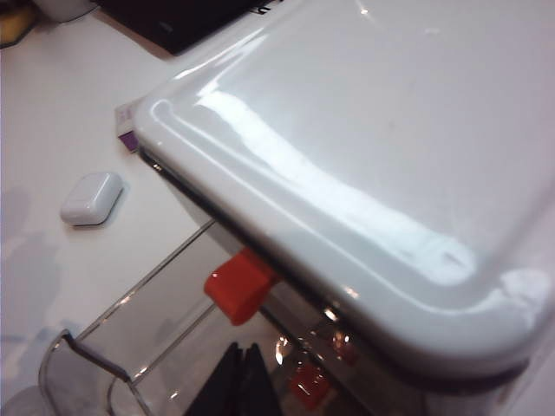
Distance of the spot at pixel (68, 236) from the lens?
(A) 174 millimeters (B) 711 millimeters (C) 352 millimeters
(C) 352 millimeters
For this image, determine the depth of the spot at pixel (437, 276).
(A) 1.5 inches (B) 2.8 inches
(B) 2.8 inches
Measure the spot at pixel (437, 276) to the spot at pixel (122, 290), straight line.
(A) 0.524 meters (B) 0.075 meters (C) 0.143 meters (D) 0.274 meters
(D) 0.274 meters
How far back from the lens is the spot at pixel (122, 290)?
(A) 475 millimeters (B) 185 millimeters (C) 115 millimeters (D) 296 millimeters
(D) 296 millimeters
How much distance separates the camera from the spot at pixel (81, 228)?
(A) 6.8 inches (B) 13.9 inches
(B) 13.9 inches
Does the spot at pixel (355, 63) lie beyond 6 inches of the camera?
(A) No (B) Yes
(A) No
